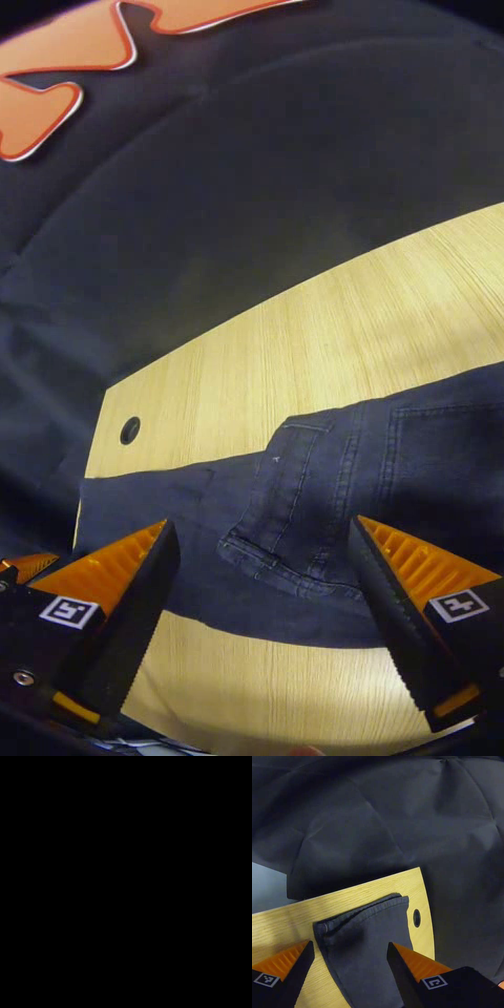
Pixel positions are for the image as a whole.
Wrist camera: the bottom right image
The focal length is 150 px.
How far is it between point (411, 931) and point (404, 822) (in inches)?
16.30

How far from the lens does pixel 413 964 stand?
3.87 inches

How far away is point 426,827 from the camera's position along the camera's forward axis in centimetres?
47.6

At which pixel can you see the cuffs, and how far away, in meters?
(362, 920), 0.203 meters

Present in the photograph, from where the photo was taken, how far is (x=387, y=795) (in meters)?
0.419

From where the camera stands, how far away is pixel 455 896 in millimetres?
479

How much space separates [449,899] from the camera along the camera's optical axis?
1.617 ft

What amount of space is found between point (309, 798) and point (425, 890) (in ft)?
1.852

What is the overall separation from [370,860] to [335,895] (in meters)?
0.399

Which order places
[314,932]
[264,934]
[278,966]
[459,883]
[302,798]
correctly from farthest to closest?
[459,883] > [302,798] > [314,932] > [264,934] > [278,966]

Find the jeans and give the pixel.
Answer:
(363, 953)

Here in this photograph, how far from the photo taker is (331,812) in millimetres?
461

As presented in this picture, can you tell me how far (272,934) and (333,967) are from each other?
9.5 cm

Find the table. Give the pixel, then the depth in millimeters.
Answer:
(252,936), 103 millimeters

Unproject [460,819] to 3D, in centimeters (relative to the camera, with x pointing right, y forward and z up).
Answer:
(29.9, 40.2, 24.0)

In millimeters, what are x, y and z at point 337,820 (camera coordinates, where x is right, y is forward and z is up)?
(-142, 488, 268)

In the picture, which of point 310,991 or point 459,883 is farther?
point 459,883

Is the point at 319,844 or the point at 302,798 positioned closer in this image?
the point at 302,798

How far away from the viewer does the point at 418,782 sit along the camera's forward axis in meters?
0.364

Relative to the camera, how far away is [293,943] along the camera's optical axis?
138 mm
